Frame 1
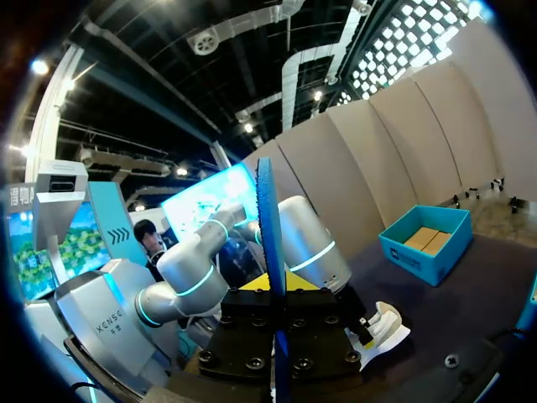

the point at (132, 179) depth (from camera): 14 feet
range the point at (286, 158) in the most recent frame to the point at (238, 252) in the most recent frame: 4 feet
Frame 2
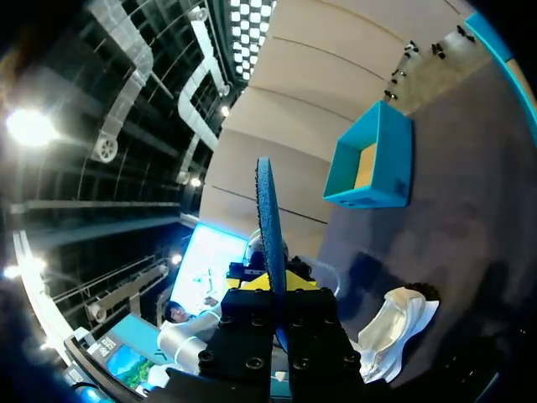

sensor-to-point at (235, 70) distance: 14 feet
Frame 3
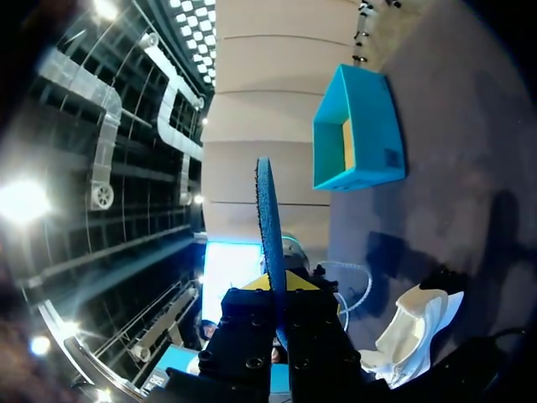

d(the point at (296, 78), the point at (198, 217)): 19 feet
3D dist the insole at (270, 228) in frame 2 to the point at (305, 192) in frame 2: 6 feet
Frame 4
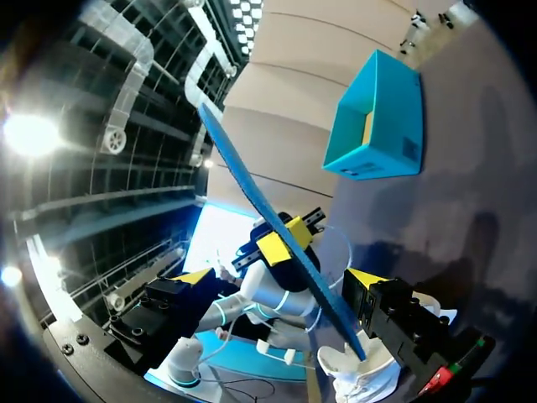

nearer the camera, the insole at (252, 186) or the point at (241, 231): the insole at (252, 186)
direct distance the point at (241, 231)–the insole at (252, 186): 6 feet
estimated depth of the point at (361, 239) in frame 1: 6 feet
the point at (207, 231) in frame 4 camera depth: 6 feet
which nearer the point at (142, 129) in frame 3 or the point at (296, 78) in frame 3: the point at (296, 78) in frame 3
